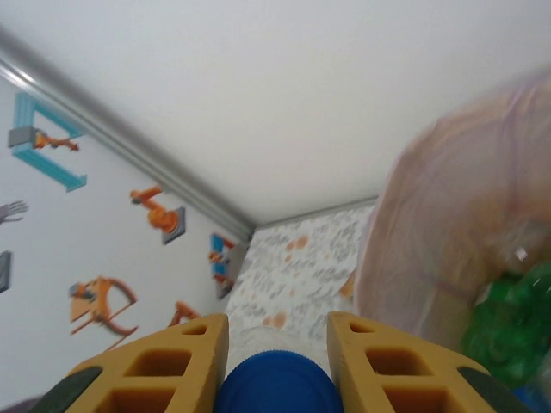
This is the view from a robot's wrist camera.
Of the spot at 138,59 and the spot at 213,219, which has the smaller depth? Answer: The spot at 138,59.
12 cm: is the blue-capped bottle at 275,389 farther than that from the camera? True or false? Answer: False.
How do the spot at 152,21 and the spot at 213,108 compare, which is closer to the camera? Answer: The spot at 152,21.
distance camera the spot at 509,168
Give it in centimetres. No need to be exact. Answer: Roughly 32 cm.
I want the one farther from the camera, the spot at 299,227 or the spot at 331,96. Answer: The spot at 299,227.
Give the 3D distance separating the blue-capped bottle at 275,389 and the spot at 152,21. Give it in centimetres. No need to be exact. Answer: Roughly 69 cm.
